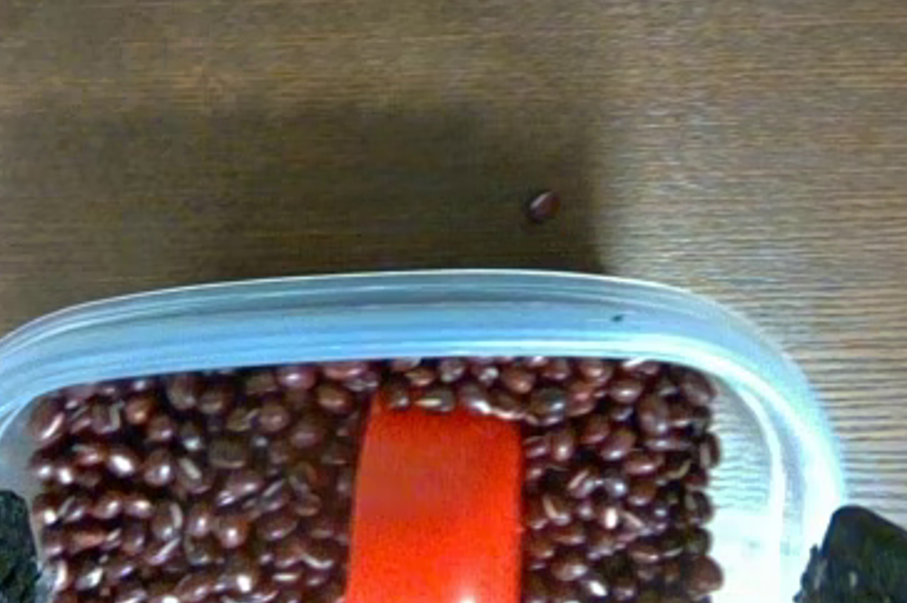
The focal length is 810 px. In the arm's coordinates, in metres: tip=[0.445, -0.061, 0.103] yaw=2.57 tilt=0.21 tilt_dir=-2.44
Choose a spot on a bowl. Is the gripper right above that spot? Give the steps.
Bowl: at (387, 312)
Where the gripper would land: (415, 359)
Error right in the image ≈ -0.004 m
Error up in the image ≈ 0.016 m
Image right, in the arm's axes = (cos(yaw), sin(yaw)) = (cos(2.57), sin(2.57)) = (-0.841, 0.541)
Image up, in the arm's axes = (-sin(yaw), cos(yaw)) = (-0.541, -0.841)
Move = error right · image right + error up · image up = -0.004 · (-0.841, 0.541) + 0.016 · (-0.541, -0.841) = (-0.005, -0.016) m
Target = tip + move = (0.445, -0.061) + (-0.005, -0.016) = (0.440, -0.077) m
Length of the move = √((-0.005)² + (-0.016)²) = 0.017 m
Lined up (within 0.02 m)? 0.017 < 0.02, so yes
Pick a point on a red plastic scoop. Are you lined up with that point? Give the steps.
Red plastic scoop: at (432, 561)
Where the gripper would land: (415, 359)
Error right in the image ≈ 0.002 m
Error up in the image ≈ -0.032 m
Image right, in the arm's axes = (cos(yaw), sin(yaw)) = (cos(2.57), sin(2.57)) = (-0.841, 0.541)
Image up, in the arm's axes = (-sin(yaw), cos(yaw)) = (-0.541, -0.841)
Move = error right · image right + error up · image up = 0.002 · (-0.841, 0.541) + (-0.032) · (-0.541, -0.841) = (0.016, 0.028) m
Target = tip + move = (0.445, -0.061) + (0.016, 0.028) = (0.461, -0.033) m
Length of the move = √(0.016² + 0.028²) = 0.032 m
Lined up (within 0.02 m)? 0.032 ≥ 0.02, so no
